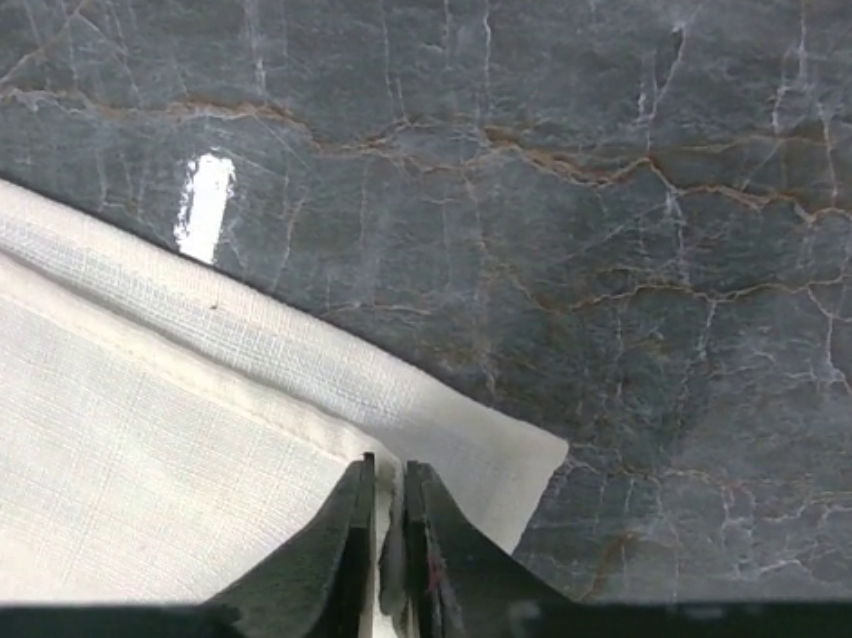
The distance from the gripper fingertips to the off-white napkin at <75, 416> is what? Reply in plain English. The separation between the fingertips and the off-white napkin at <75, 416> measures 7.7 centimeters.
